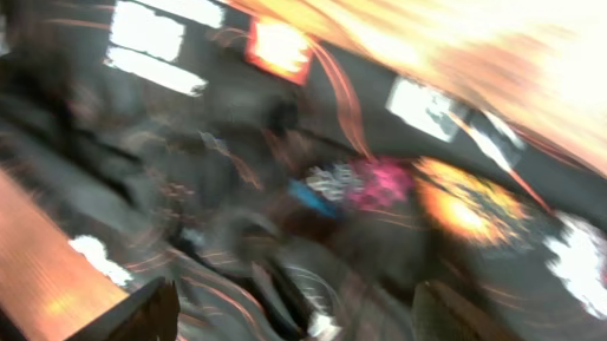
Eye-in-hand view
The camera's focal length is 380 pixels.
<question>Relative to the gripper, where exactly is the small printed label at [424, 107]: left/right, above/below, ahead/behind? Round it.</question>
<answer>2 in to the right, 1 in up and 4 in forward to get there.</answer>
